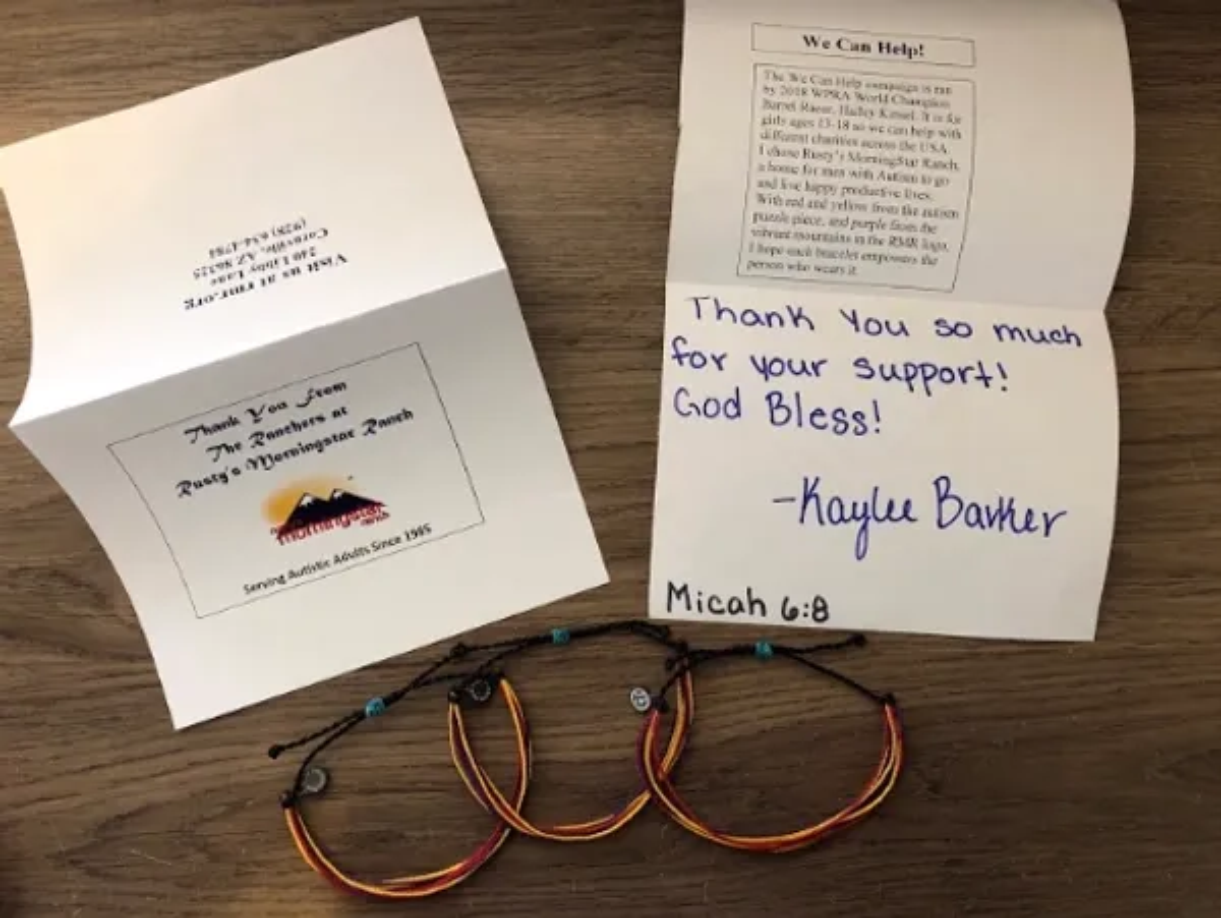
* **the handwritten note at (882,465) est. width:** 14 cm
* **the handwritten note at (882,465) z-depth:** 56 cm
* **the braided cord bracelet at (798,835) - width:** 8 cm
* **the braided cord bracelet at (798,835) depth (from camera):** 55 cm
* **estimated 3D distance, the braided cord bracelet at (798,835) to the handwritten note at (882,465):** 12 cm
